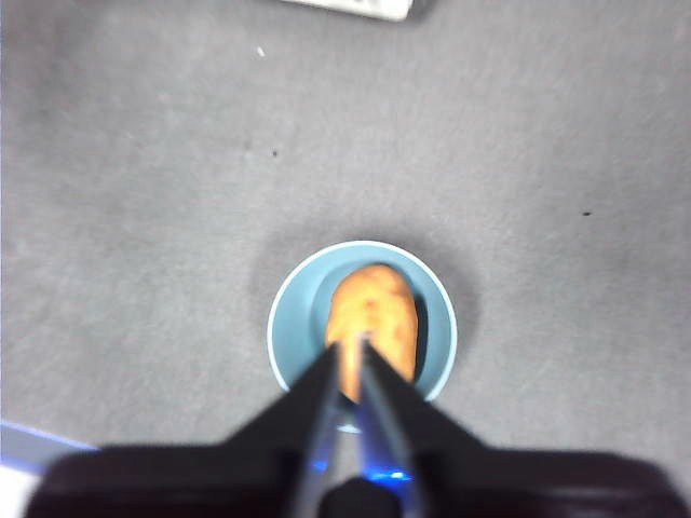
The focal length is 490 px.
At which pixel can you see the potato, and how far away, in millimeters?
(375, 325), 303 millimeters

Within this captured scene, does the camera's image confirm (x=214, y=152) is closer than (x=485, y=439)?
No

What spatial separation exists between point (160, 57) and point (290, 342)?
0.29m

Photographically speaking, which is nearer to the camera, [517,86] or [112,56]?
[517,86]

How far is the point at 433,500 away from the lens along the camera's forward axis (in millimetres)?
61

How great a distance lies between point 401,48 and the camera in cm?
41.4

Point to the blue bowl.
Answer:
(293, 325)

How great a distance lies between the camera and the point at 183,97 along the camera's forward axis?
0.42 m

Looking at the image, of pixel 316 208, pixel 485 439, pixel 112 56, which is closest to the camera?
pixel 485 439

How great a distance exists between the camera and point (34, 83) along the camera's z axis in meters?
0.44

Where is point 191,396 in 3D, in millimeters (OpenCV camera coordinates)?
(-121, 104, 363)

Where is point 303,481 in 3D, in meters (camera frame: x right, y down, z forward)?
(-0.007, 0.033, 0.072)

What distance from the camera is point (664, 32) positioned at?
39.4cm

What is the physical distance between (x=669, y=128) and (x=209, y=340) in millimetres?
388

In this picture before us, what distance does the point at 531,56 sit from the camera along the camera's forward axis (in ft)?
1.31

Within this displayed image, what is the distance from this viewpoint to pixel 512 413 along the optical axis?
339 mm

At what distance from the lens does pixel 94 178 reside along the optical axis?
0.41 meters

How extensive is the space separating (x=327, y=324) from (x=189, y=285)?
13.1cm

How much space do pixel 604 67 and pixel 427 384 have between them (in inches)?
11.50
